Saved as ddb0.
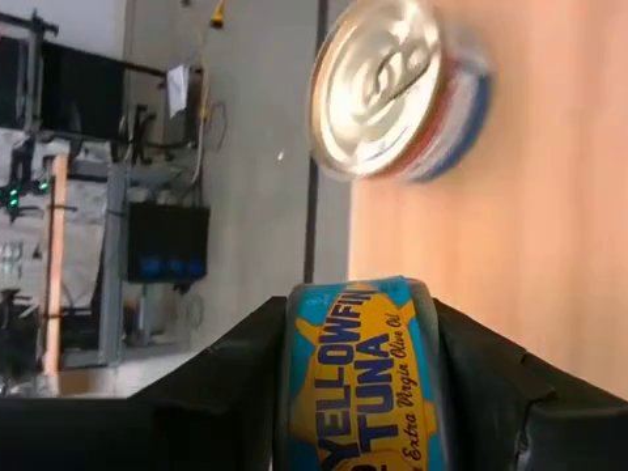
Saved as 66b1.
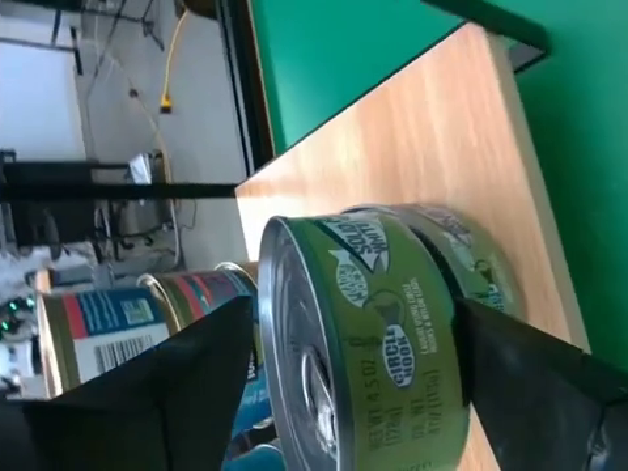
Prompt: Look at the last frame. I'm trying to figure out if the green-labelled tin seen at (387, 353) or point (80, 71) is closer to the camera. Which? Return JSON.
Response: {"result": "green-labelled tin seen at (387, 353)"}

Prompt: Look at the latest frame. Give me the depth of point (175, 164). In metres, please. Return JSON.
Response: {"result_m": 2.73}

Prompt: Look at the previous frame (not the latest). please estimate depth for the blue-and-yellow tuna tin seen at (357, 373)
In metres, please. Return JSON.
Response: {"result_m": 0.08}

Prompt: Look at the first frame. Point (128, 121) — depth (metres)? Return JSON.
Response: {"result_m": 3.27}

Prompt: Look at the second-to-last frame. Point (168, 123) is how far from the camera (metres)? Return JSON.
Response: {"result_m": 2.89}

